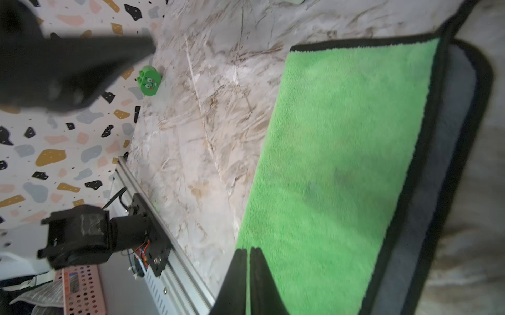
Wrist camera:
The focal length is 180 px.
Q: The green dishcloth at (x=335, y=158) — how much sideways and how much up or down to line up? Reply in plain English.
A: Just 8.2 centimetres right and 1.0 centimetres up.
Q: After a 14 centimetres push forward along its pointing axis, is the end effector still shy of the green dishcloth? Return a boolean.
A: False
